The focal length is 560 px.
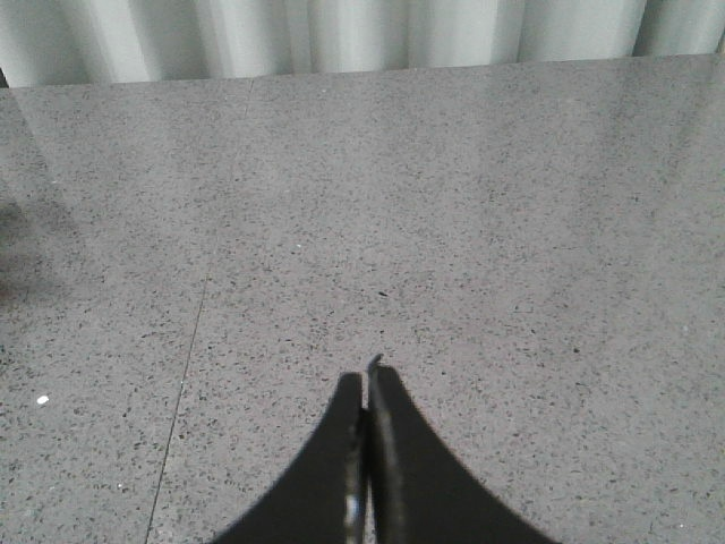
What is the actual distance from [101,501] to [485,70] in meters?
0.557

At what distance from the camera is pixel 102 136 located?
54.6cm

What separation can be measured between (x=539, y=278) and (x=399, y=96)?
0.288 meters

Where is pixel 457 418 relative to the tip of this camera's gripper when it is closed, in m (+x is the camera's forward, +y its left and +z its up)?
(0.192, -0.051, -0.056)

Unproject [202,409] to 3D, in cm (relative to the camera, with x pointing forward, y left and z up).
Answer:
(31.7, 8.9, -8.5)

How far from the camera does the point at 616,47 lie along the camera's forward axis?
64.6 centimetres

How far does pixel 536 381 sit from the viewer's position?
32.5cm

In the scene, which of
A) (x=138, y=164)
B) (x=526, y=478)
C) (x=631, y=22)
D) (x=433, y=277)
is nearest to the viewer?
(x=526, y=478)

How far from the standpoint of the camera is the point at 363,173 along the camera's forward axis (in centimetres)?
48.8

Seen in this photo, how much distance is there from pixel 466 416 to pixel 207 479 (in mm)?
141

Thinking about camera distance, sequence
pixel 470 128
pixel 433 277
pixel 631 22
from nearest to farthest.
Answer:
pixel 433 277 → pixel 470 128 → pixel 631 22

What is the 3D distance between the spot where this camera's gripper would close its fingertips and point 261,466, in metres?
0.198

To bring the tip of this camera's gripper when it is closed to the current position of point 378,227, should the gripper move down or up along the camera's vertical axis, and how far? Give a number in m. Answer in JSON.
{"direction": "up", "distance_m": 0.057}

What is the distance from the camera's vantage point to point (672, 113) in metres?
0.551

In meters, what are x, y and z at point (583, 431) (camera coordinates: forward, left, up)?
(0.302, -0.121, -0.092)

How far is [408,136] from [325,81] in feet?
0.488

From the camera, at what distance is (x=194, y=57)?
2.119 feet

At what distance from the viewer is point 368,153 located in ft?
1.683

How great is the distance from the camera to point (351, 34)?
61.7cm

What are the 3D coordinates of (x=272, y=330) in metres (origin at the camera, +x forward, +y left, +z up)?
(0.358, 0.056, -0.046)

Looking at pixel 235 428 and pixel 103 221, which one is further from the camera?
pixel 103 221

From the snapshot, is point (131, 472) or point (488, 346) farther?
point (488, 346)

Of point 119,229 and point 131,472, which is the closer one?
point 131,472

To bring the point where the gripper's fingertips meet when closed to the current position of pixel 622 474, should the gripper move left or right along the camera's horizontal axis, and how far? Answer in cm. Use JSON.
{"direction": "right", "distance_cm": 13.0}

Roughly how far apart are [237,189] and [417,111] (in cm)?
20.9

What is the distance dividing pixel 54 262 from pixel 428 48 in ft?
1.494

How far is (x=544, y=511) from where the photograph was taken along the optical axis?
271mm
